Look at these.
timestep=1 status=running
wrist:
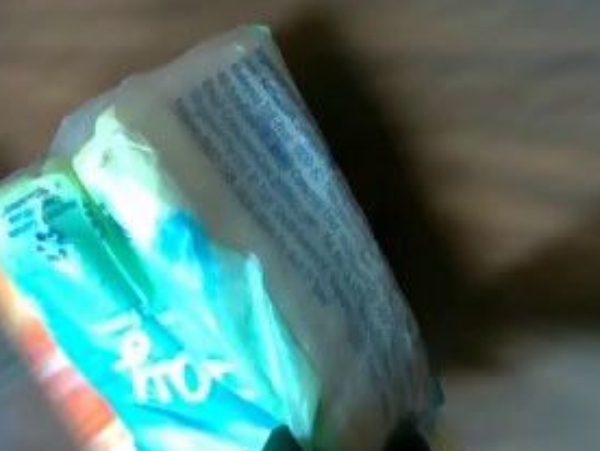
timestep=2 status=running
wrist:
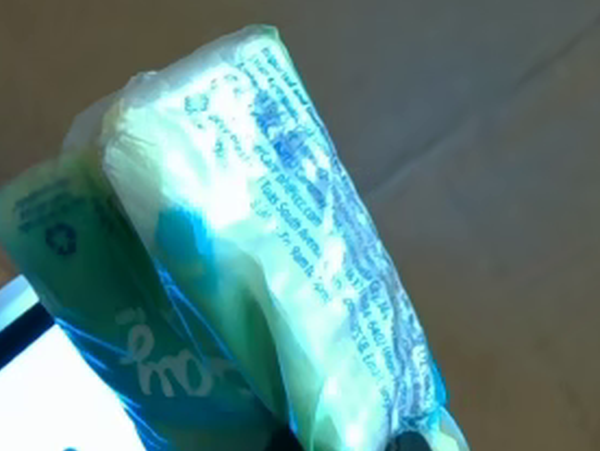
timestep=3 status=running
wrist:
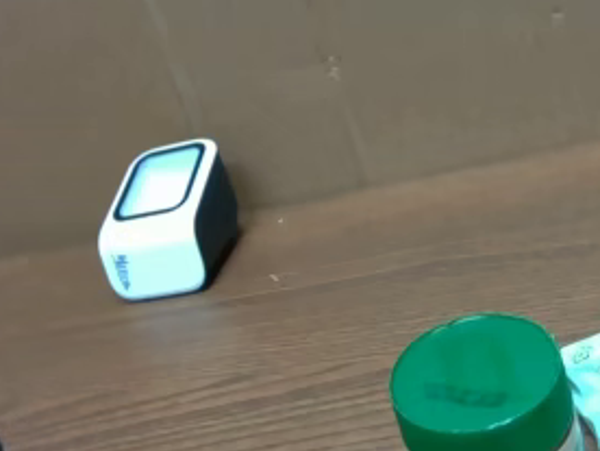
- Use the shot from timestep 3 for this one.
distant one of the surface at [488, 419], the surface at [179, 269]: the surface at [179, 269]
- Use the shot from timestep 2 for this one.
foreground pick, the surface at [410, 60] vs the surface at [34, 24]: the surface at [410, 60]
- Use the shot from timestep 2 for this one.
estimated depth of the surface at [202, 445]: 0.095 meters
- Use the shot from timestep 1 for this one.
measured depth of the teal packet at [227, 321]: 0.085 meters
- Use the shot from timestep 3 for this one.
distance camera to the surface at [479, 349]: 0.269 meters
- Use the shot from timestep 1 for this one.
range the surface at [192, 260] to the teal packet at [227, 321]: 0.008 meters
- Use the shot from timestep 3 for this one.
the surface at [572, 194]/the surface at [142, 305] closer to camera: the surface at [572, 194]
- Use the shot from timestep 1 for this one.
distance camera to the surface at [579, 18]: 0.072 meters
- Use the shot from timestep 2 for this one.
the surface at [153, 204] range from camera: 0.080 meters
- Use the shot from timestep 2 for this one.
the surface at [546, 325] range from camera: 0.216 meters
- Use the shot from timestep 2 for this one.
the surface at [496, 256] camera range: 0.212 meters
